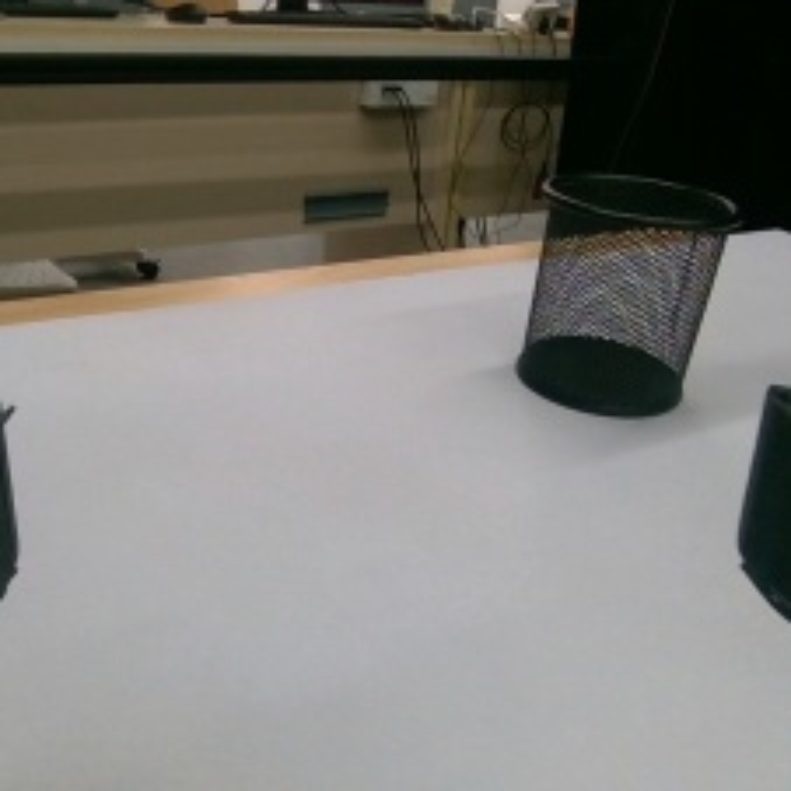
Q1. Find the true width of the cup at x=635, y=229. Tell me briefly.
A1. Roughly 7.4 centimeters.

